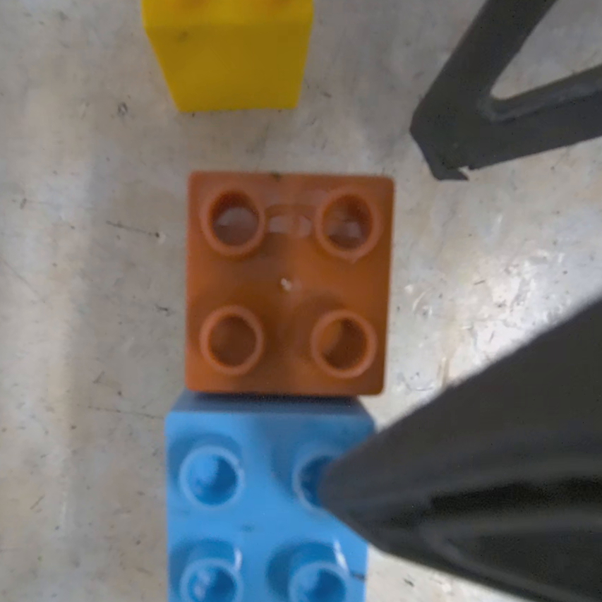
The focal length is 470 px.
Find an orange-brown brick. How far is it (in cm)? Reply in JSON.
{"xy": [290, 238], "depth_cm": 6.4}
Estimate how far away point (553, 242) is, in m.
0.122
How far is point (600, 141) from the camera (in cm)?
11.9
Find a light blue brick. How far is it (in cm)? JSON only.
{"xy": [266, 559], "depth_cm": 6.6}
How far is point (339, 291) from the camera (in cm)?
6.4
